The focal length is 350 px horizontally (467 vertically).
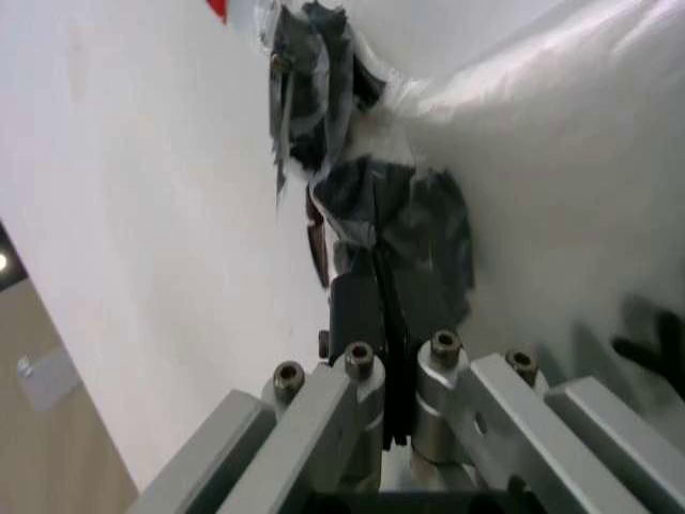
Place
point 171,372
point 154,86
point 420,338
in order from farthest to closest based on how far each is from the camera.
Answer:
point 171,372 → point 154,86 → point 420,338

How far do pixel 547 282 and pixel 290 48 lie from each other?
0.120 m

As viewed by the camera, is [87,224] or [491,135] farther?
[87,224]

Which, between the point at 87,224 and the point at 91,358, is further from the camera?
the point at 91,358

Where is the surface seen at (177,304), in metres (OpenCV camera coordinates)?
(-0.167, 0.035, 0.359)

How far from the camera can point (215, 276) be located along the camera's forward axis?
0.978 ft

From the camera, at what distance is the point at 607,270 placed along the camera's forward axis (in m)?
0.117

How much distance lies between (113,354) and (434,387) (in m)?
0.605

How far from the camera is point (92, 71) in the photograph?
336 mm

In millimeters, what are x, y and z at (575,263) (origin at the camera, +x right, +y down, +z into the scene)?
(85, 1, 123)

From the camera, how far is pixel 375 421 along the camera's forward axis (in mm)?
87

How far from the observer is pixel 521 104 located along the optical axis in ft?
0.393

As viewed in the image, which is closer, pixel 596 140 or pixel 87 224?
pixel 596 140

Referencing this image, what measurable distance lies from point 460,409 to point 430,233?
65 mm

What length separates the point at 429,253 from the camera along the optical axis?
0.135m

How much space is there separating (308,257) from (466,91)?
122mm

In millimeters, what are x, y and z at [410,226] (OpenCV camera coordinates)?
(28, -9, 134)

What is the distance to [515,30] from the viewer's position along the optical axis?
0.125 metres

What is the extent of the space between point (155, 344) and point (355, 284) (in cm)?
39.4

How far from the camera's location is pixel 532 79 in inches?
4.56

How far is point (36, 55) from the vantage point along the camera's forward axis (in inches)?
16.07

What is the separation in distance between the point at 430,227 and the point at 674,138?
73mm

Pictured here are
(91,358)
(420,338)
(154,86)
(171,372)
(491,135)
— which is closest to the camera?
(420,338)
